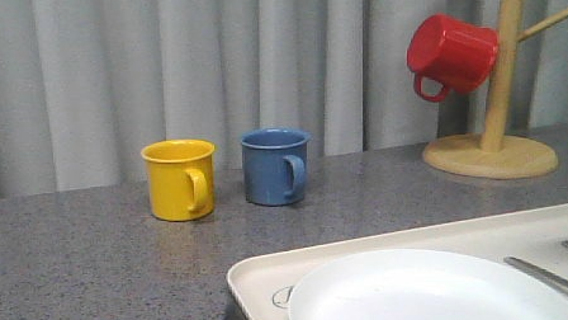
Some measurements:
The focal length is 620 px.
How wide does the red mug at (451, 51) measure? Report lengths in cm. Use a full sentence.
A grasp on the red mug at (451, 51) requires a jaw opening of about 9.4 centimeters.
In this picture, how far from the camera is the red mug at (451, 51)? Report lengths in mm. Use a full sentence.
The depth of the red mug at (451, 51) is 671 millimeters.
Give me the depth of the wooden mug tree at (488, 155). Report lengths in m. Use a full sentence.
Along the camera's viewing axis, the wooden mug tree at (488, 155) is 0.750 meters out.
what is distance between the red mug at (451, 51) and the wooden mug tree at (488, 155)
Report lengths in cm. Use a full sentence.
The estimated distance from the wooden mug tree at (488, 155) to the red mug at (451, 51) is 14.9 centimeters.
